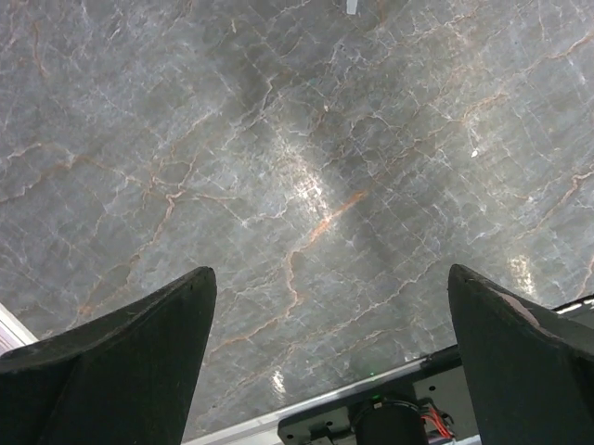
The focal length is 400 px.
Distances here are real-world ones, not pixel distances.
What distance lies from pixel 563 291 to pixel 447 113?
0.186 meters

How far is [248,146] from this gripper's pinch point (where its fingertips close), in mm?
147

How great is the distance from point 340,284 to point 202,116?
15.8cm

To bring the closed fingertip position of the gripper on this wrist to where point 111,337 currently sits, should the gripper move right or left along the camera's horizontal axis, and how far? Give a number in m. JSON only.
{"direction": "left", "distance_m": 0.051}

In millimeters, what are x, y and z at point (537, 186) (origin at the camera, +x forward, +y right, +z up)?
(275, 175, 26)

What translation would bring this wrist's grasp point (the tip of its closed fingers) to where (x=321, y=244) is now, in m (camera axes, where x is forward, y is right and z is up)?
(0.151, 0.006, 0.003)

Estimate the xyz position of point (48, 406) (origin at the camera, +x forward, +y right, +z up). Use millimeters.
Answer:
(66, -39, -29)

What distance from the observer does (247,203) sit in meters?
0.288

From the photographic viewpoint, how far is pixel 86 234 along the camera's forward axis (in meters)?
0.302

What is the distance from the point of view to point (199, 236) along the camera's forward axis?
30.1 cm

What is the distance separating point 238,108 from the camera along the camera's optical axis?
0.260 metres

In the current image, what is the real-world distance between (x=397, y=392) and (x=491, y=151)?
0.223 m

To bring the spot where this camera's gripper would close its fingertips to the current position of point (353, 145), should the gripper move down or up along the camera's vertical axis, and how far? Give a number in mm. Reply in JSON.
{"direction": "up", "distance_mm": 71}

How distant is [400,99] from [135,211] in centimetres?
19.8

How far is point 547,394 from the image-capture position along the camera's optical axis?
2.94 inches

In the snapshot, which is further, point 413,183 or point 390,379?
point 390,379

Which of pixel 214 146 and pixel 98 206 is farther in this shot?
pixel 98 206

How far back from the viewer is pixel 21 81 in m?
0.259

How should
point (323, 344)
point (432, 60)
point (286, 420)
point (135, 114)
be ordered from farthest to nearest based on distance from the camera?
point (286, 420), point (323, 344), point (135, 114), point (432, 60)

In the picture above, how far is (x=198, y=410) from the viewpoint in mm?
377

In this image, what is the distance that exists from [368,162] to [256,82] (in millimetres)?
90

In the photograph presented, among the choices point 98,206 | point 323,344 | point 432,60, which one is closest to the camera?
point 432,60

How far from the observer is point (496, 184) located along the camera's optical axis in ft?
0.902

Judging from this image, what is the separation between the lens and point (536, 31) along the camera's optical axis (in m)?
0.232

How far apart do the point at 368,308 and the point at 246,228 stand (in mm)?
118

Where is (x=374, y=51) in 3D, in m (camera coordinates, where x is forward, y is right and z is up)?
(0.242, 0.048, 0.105)

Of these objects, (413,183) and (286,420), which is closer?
(413,183)
